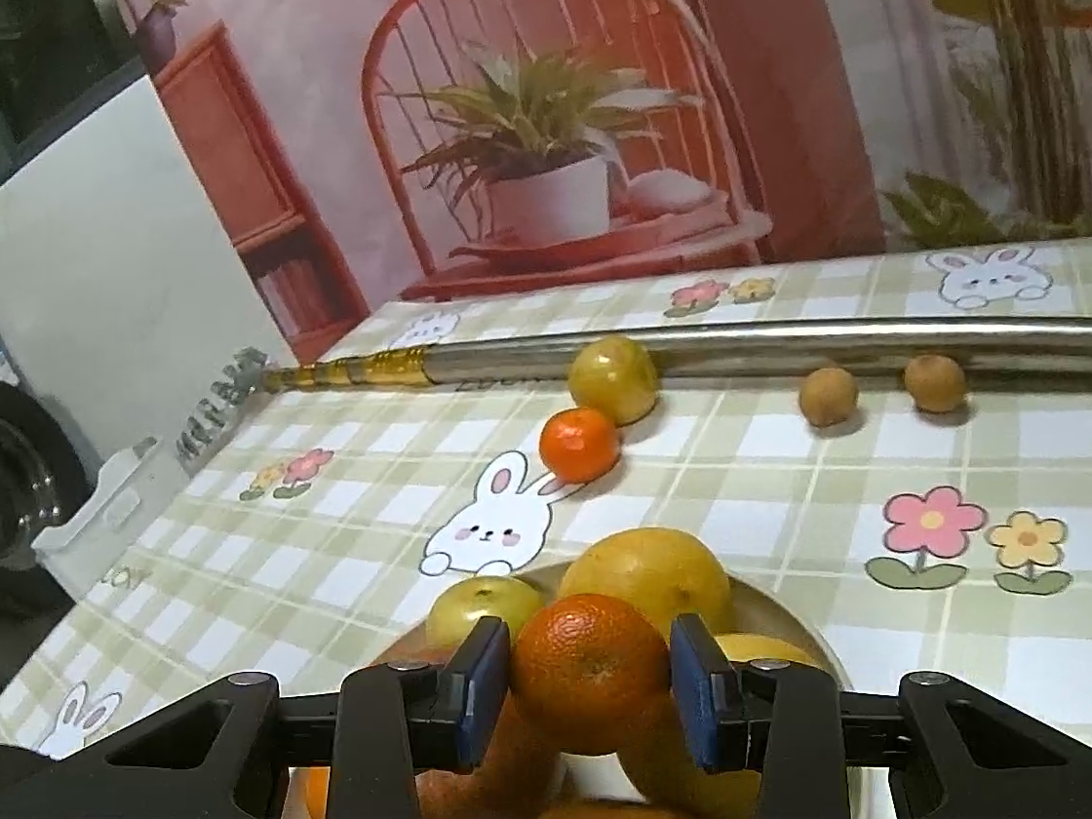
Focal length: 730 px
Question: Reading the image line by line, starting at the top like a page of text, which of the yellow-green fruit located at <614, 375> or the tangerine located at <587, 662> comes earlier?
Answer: the yellow-green fruit

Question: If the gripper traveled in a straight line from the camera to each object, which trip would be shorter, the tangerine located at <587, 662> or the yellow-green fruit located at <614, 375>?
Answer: the tangerine

